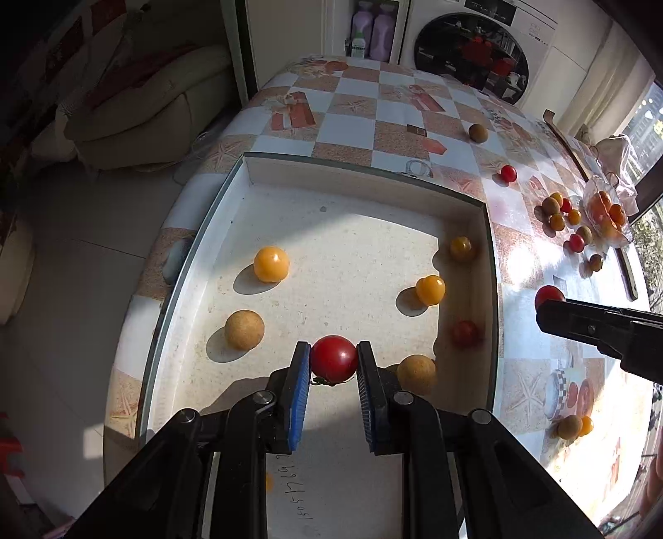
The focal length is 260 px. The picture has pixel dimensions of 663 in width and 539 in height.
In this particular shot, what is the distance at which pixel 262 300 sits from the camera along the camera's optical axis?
0.570 ft

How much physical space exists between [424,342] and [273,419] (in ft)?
0.414

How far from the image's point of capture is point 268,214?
202 mm

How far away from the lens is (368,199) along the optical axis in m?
0.211

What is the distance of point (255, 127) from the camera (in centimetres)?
24.7

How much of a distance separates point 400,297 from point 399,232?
0.056 meters

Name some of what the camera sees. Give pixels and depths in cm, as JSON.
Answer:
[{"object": "round red cherry tomato", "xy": [334, 359], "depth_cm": 11.0}, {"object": "shallow white cardboard tray", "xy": [232, 232], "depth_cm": 19.5}]

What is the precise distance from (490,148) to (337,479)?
400mm

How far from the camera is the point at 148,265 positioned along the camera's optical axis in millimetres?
179

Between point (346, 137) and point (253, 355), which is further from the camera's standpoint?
point (346, 137)

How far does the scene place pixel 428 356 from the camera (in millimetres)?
165

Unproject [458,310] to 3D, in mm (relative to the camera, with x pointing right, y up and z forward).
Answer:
(95, -21, 178)

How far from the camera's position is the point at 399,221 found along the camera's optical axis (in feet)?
0.673

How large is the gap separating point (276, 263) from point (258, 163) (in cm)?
9.5

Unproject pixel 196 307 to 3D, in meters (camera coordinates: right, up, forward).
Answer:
(-0.100, -0.018, 0.168)

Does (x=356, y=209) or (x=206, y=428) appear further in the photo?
(x=356, y=209)

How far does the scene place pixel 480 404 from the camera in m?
0.131

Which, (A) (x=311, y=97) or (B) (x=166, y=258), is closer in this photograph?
(B) (x=166, y=258)
